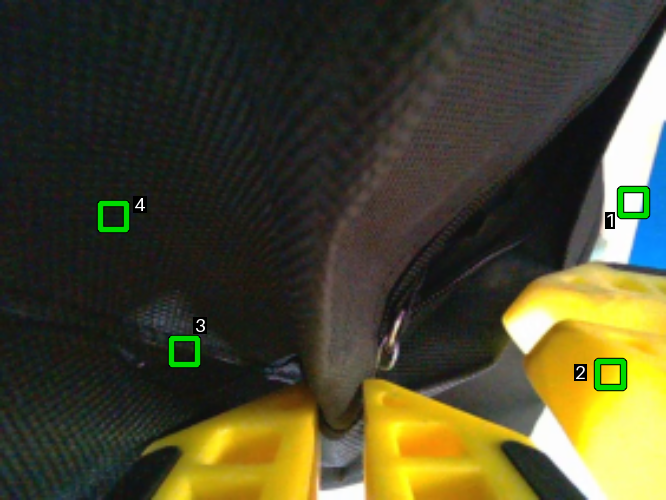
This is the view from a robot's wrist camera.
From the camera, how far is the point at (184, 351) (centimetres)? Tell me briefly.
Close to 8.9 centimetres.
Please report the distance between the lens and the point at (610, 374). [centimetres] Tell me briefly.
It's about 7.5 centimetres away.
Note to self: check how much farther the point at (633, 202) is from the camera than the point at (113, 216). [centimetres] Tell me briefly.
The gap is 50.8 centimetres.
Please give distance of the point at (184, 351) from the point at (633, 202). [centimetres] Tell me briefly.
About 68.2 centimetres.
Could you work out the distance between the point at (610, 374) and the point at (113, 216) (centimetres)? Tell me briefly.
Close to 9.6 centimetres.
